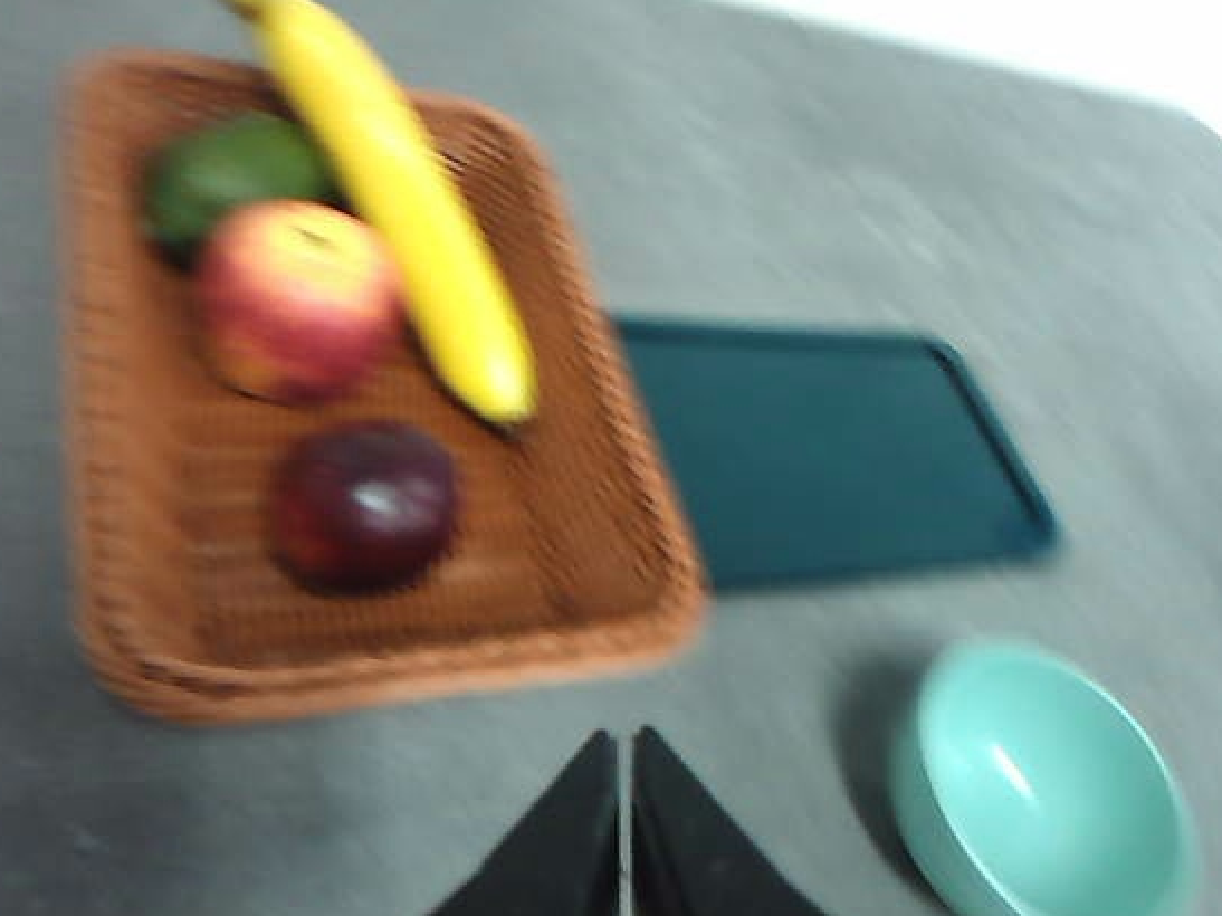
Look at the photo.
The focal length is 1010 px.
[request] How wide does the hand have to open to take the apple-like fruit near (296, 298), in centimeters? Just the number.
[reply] 7.0
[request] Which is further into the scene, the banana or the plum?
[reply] banana
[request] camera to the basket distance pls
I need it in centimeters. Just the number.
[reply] 39.0
